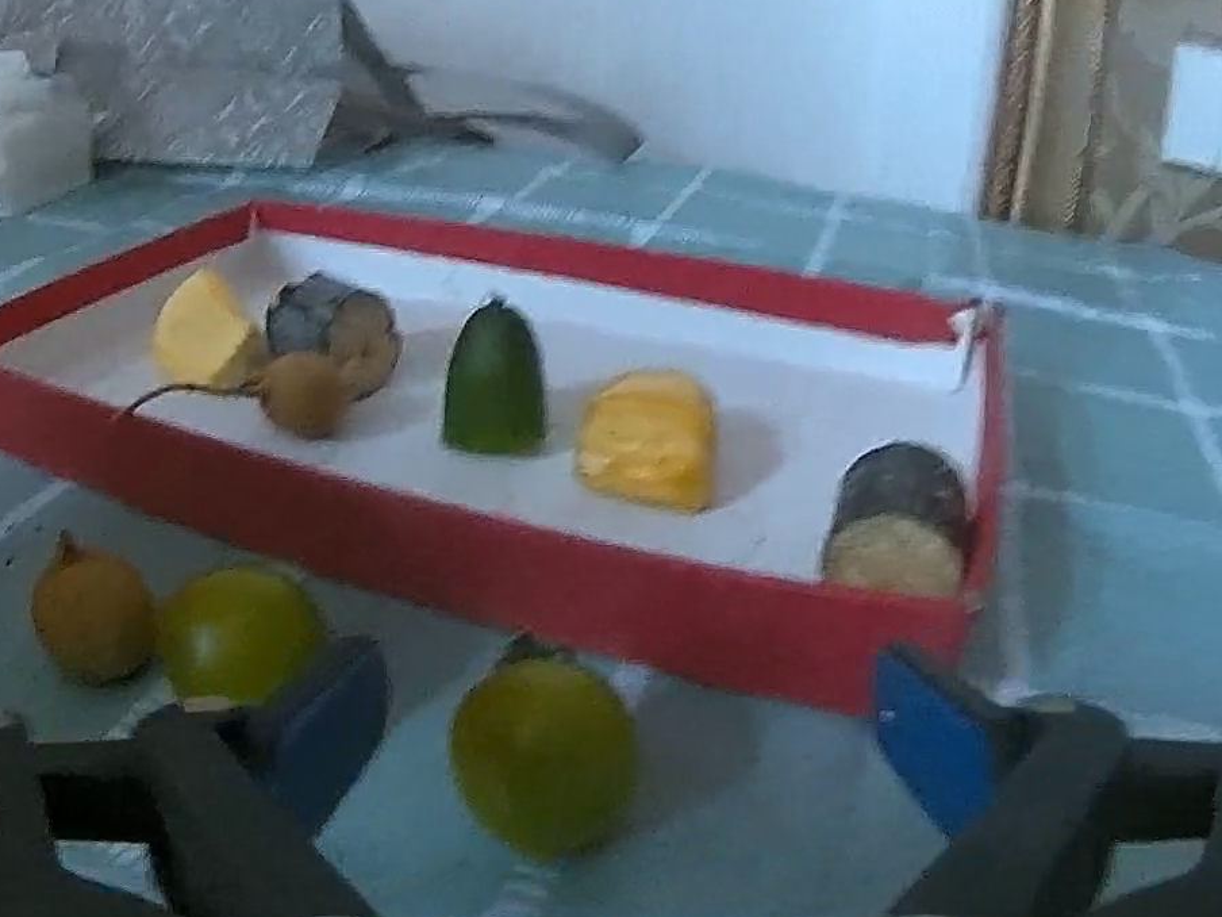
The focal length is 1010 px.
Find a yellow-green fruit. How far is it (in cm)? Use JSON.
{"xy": [542, 770], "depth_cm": 16.2}
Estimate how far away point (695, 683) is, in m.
0.219
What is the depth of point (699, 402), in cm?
28.9
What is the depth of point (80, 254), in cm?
45.6
